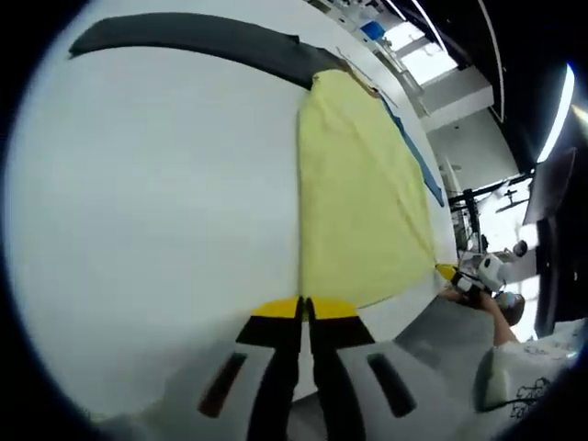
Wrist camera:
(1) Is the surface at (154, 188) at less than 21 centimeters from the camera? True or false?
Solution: True
